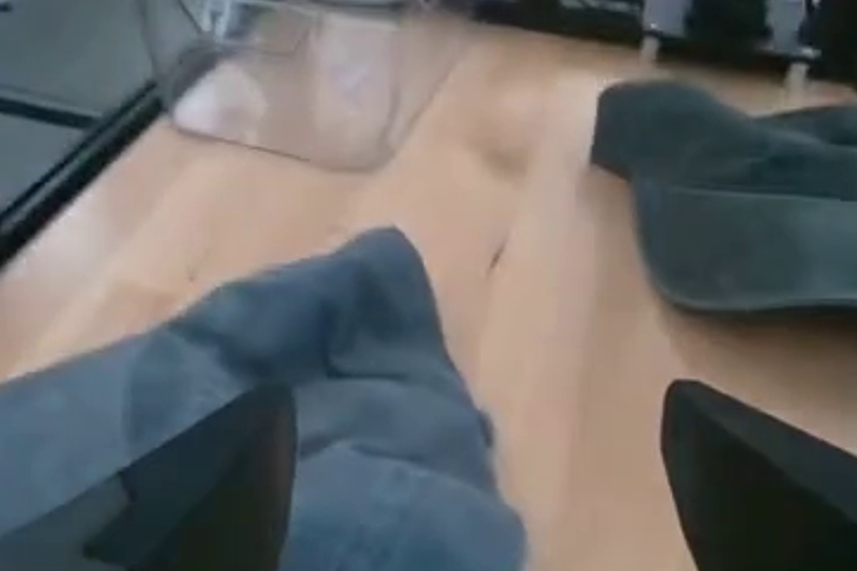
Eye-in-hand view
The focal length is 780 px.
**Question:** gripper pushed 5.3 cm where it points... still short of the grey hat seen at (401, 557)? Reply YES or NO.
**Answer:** YES

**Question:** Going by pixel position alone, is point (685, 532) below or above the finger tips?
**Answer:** below

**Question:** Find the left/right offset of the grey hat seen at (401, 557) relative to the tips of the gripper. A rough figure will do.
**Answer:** 0.01 m left

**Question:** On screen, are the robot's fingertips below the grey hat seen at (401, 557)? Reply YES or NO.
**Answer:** NO

